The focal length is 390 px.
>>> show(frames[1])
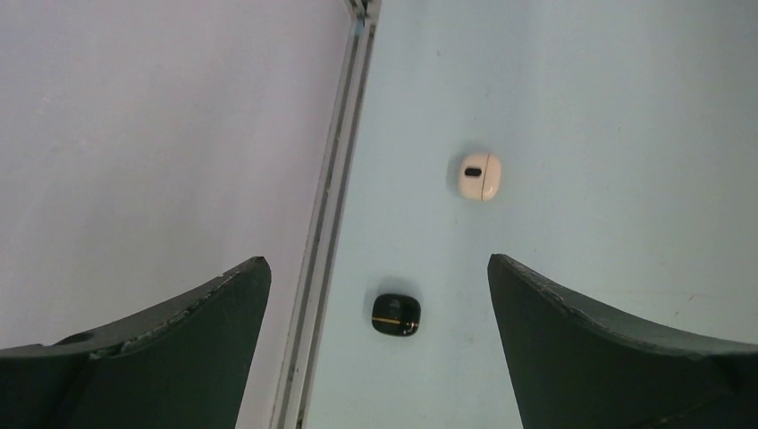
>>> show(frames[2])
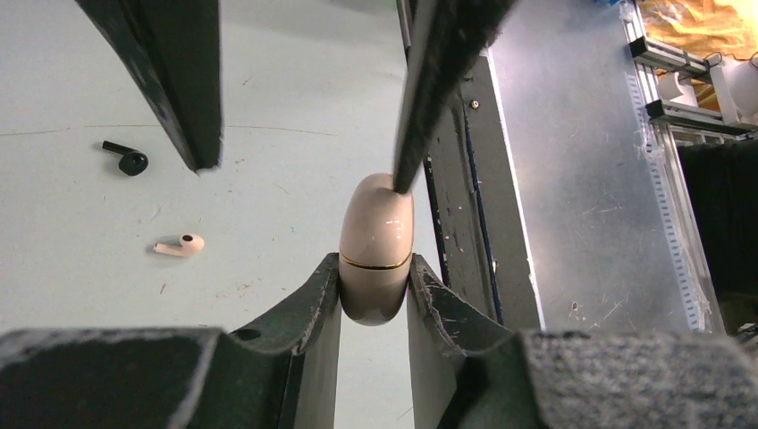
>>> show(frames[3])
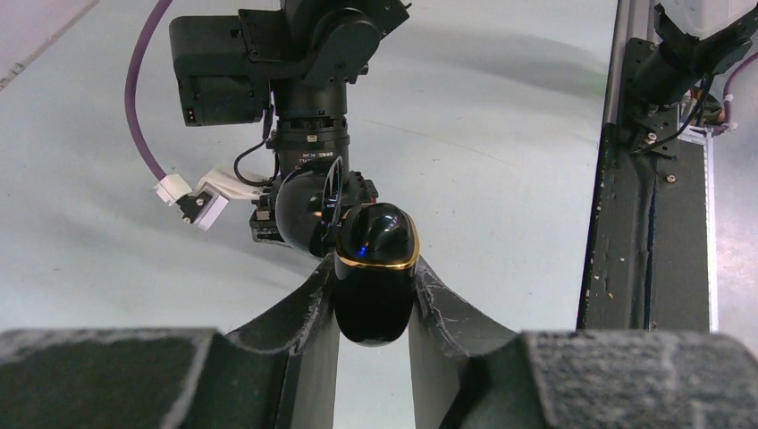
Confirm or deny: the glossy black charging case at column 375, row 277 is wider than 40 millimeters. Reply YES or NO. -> NO.
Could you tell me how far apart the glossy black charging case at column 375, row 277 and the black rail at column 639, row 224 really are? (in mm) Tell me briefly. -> roughly 434 millimeters
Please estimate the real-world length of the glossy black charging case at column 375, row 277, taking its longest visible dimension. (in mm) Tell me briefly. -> Approximately 40 millimeters.
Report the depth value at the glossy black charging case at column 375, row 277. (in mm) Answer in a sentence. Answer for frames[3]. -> It's 96 millimeters away.
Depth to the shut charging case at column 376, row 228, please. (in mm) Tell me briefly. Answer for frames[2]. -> Close to 113 millimeters.
